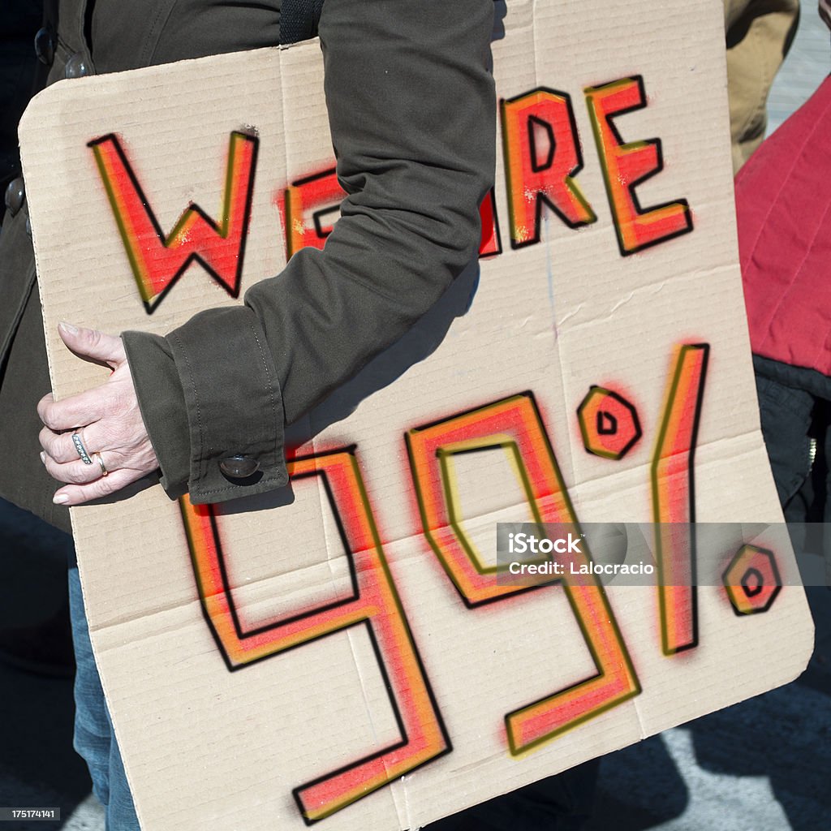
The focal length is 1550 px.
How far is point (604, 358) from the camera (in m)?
1.225
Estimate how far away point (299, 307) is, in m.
1.052
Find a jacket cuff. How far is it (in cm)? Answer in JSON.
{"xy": [217, 409], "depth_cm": 104.4}
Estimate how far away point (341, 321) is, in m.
1.049
